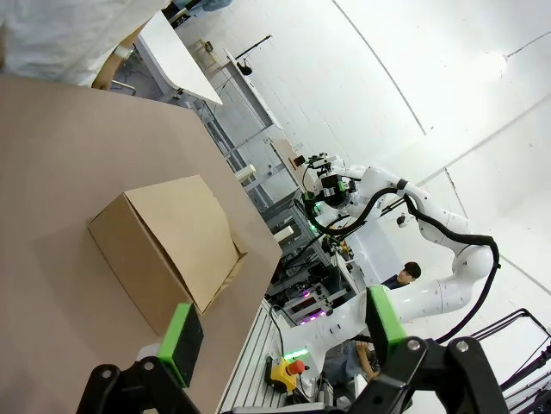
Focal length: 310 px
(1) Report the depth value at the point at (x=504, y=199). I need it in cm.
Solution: Approx. 376.7 cm
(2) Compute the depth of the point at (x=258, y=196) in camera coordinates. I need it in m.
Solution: Approx. 3.653 m
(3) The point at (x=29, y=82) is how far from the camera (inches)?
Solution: Approx. 13.9 in
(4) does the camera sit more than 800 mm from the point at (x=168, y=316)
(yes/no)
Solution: No
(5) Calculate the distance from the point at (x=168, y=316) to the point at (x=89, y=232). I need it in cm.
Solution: Approx. 15.5 cm
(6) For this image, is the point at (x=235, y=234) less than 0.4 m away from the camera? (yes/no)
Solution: No
